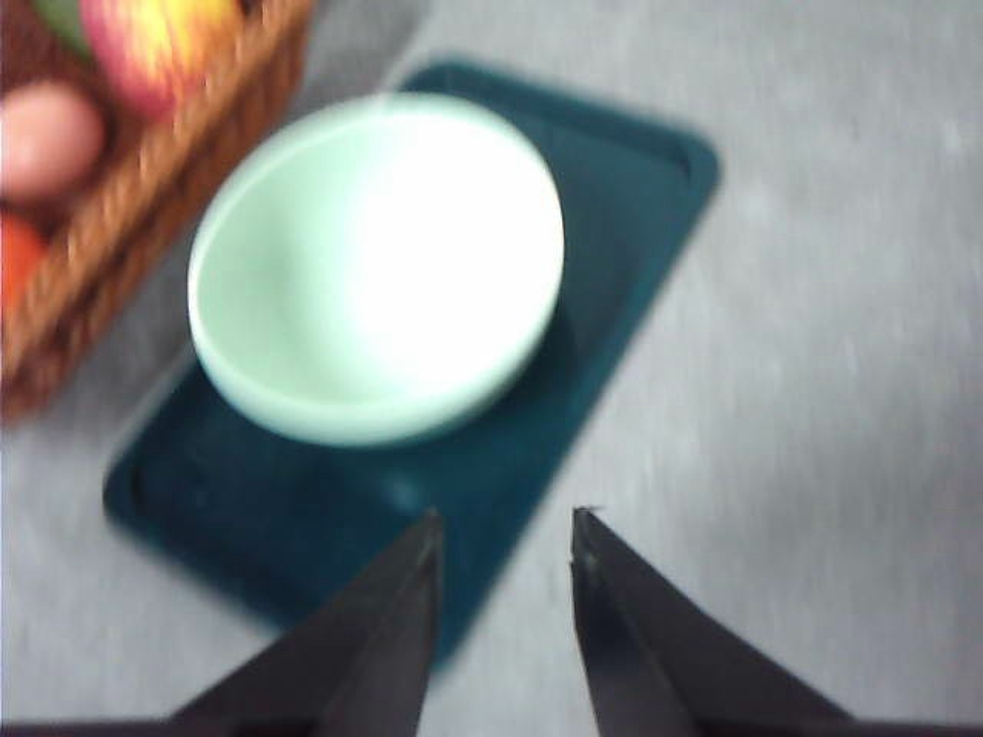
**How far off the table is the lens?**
The camera is at 26.1 cm.

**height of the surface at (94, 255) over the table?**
It's 5.8 cm up.

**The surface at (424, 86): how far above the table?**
It's 0.0 cm up.

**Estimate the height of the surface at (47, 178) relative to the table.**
It's 2.8 cm up.

